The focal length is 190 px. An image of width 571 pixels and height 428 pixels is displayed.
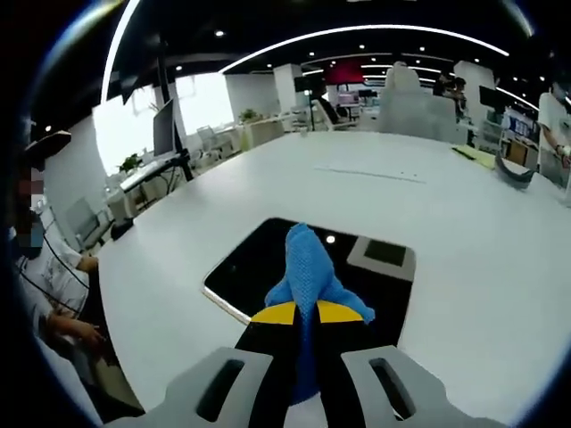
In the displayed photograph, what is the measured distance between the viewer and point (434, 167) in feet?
1.38

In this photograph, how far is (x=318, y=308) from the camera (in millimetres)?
94

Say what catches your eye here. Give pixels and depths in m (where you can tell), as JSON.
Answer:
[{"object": "white table", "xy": [464, 233]}, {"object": "blue cleaning cloth", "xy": [308, 267], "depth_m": 0.123}, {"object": "dark mirror", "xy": [259, 262]}]

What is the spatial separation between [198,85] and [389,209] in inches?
227.73

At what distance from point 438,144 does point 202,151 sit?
4791 millimetres

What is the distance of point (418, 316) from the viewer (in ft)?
0.45

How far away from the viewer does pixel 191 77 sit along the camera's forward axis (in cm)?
341.0

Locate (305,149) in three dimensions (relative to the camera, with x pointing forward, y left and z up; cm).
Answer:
(69.6, -3.1, 27.1)

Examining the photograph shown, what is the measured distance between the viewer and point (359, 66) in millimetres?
2007

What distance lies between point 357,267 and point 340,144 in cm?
63.3

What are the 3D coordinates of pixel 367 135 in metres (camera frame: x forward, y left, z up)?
(0.819, -0.342, 0.415)

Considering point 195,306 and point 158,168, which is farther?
point 158,168

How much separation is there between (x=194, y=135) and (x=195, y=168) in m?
0.96

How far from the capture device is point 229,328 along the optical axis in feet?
0.53

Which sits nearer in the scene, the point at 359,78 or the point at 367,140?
the point at 367,140

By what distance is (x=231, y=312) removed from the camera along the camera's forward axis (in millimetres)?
176

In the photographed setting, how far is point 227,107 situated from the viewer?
4601mm

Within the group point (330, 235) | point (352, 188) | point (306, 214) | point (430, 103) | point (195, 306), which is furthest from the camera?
point (430, 103)
